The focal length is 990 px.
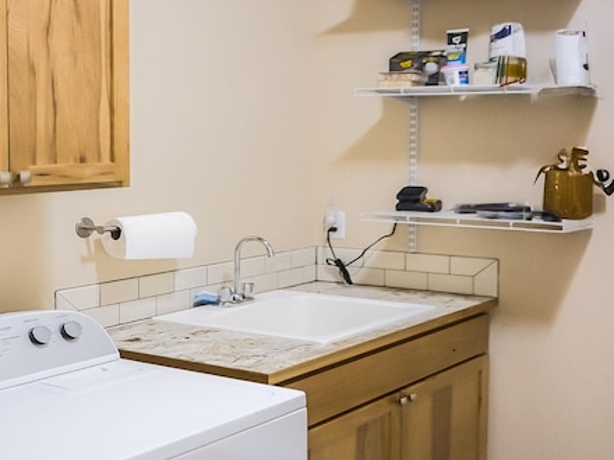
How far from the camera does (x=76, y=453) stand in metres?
1.71

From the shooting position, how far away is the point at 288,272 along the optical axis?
362 centimetres

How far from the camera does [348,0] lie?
12.0 feet

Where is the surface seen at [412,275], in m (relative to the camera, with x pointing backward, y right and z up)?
(-3.61, 0.38, -0.16)

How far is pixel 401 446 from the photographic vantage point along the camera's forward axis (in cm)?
294

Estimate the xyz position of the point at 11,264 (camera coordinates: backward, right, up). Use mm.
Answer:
(-2530, -761, -89)

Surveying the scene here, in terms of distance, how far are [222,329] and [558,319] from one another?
3.94ft

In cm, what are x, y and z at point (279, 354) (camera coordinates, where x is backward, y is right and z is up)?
(-250, -7, -31)

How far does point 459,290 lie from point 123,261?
4.12ft

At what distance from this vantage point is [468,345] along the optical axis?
3.32m

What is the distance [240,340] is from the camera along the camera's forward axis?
8.77ft

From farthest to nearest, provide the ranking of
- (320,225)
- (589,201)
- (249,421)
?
(320,225)
(589,201)
(249,421)

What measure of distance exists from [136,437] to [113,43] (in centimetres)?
95

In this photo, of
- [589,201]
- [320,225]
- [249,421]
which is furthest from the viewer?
[320,225]

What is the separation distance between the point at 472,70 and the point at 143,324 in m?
1.43

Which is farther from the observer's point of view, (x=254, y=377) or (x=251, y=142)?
(x=251, y=142)

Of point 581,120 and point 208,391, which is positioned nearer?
point 208,391

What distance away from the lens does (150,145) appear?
2977 mm

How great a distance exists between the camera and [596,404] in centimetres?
332

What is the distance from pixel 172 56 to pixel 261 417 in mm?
1401

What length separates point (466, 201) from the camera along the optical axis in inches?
137

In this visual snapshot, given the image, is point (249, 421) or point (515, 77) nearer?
point (249, 421)

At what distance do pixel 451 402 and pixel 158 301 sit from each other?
0.99m
